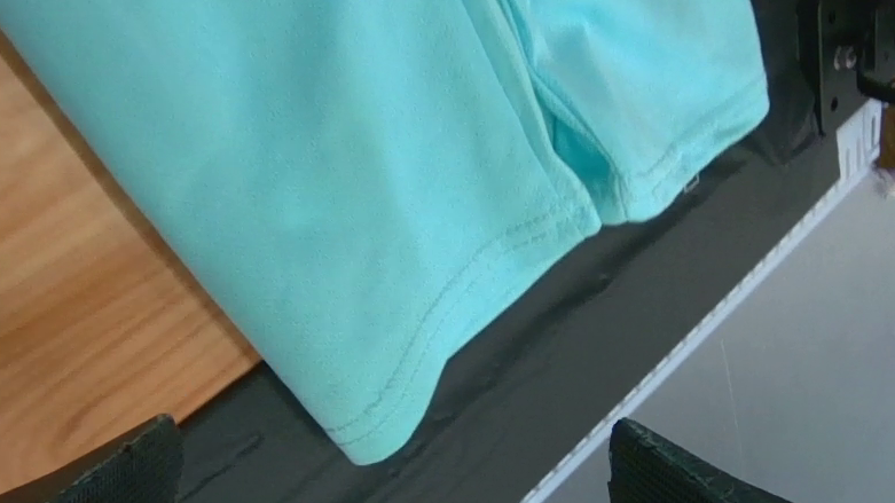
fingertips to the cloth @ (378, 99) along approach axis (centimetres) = 9.6
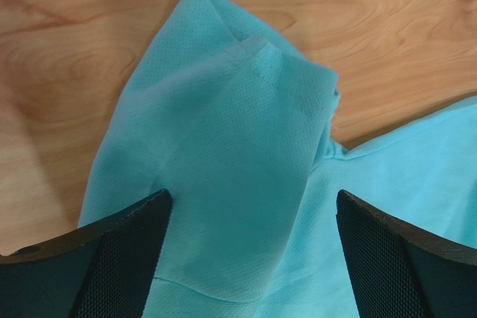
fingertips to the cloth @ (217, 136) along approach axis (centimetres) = 2.4
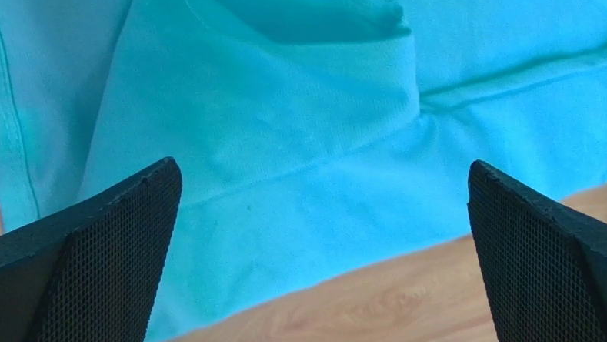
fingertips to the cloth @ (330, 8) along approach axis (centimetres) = 12.4
